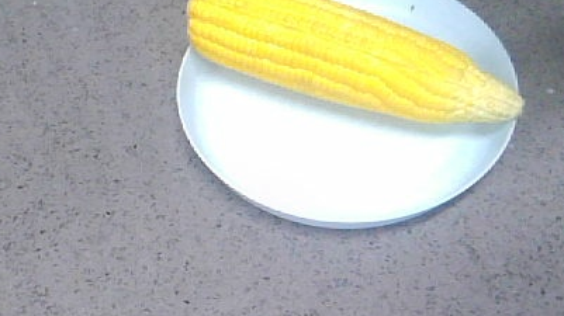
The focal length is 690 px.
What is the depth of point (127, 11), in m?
0.447
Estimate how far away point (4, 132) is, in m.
0.401
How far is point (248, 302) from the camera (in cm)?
33.7
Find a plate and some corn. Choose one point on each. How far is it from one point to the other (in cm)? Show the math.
Plate: at (317, 162), depth ≈ 37.2 cm
Corn: at (267, 28), depth ≈ 35.8 cm
Gap in the image plane ≈ 7.3 cm
Depth gap = 37.2 - 35.8 = 1.4 cm
Distance = √(gap in the image plane² + depth gap²) = √(7.3² + 1.4²) = 7.4 cm
